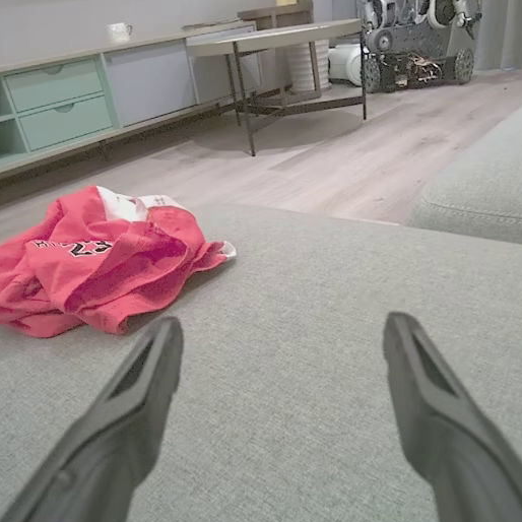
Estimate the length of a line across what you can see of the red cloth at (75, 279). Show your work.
Real size ≈ 14.8 cm
Endpoints: (14, 326), (174, 204)
Size in the image = √((174 − 14)² + (326 − 204)²) = 201 px
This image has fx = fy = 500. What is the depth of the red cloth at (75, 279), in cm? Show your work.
Depth = focal length × real size ÷ size in the image = 500 × 14.8 ÷ 201 = 36.8 cm
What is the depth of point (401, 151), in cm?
193.8
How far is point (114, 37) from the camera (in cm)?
229.4
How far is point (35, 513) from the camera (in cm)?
6.4
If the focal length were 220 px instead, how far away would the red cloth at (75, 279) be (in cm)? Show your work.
Depth = focal length × real size ÷ size in the image = 220 × 14.8 ÷ 201 = 16.2 cm
